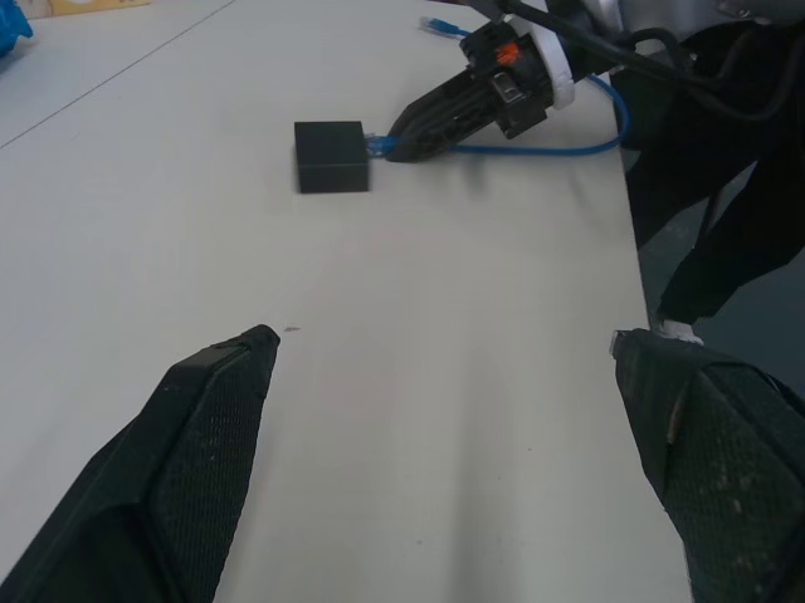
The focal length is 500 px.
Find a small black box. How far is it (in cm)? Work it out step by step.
Location: (331, 147)
Edge pixels: (297, 157), (367, 157)
Size in pixels = 367 − 297 = 70 px
True size ≈ 4.0 cm
Depth = focal length × true size ÷ size in pixels = 500 × 4.0 ÷ 70 = 28.6 cm
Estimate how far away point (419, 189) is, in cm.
29.3
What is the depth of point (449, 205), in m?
0.29
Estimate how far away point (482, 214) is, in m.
0.28
